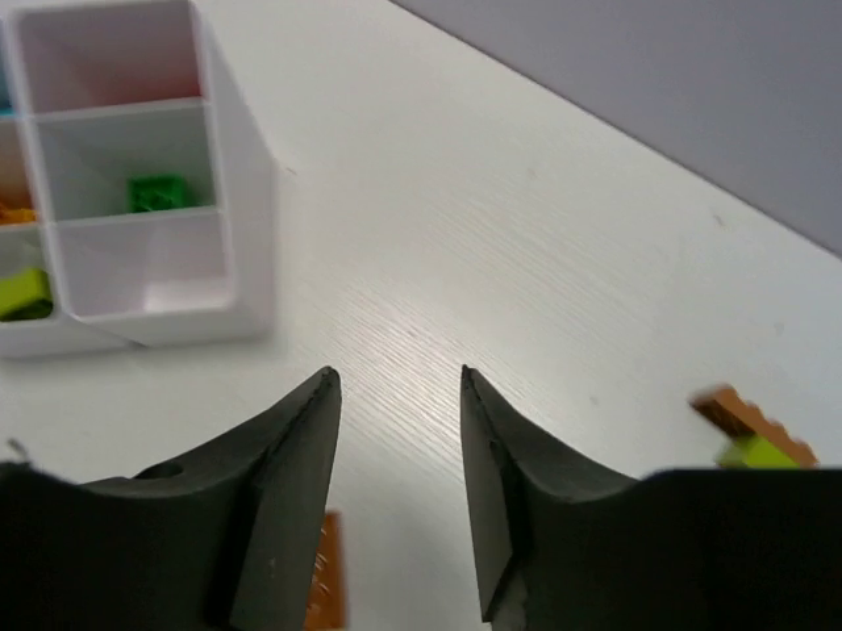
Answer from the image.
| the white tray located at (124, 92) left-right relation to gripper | left |
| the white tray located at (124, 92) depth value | 0.307 m |
